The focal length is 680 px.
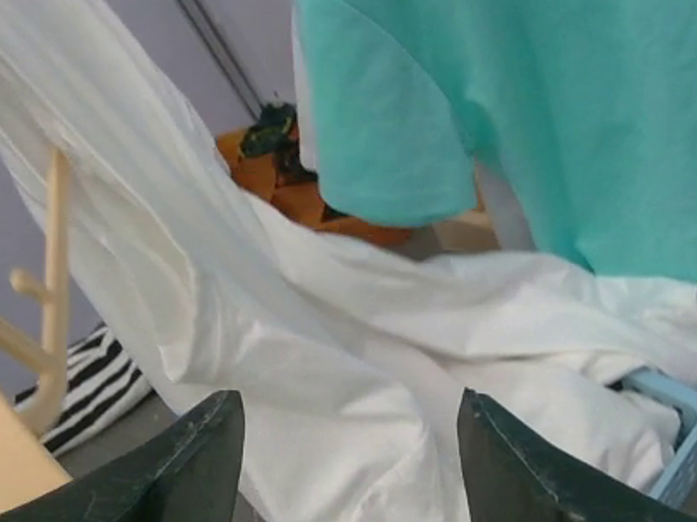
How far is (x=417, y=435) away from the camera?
0.365m

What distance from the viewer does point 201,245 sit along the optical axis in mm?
294

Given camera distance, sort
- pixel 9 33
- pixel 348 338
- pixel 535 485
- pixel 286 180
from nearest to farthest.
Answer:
pixel 535 485
pixel 9 33
pixel 348 338
pixel 286 180

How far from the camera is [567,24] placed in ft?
1.295

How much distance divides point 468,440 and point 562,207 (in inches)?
14.09

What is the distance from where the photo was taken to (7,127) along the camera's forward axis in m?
0.271

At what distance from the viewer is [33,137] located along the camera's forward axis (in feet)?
0.892

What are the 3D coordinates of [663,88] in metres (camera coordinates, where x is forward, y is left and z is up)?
(0.403, -0.186, 0.102)

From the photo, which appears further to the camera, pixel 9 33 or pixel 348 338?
pixel 348 338

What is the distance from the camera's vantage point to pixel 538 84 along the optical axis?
401 mm

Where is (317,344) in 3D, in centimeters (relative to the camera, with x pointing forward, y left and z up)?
(33.2, 1.5, -4.2)

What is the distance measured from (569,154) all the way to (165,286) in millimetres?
280

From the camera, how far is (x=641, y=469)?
390 millimetres

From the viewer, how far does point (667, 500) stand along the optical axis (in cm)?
39.8

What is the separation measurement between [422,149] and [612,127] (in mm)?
153

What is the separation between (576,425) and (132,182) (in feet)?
0.953

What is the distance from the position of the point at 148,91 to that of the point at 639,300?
35.2 centimetres

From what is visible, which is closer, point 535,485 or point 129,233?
point 535,485

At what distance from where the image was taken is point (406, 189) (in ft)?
1.209

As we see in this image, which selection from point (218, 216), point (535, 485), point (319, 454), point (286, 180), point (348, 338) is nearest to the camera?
point (535, 485)

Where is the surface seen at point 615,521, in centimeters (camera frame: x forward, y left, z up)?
(7.3, -3.0, -2.9)

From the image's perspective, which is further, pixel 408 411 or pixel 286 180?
pixel 286 180

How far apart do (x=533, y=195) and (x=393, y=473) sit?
0.196 m
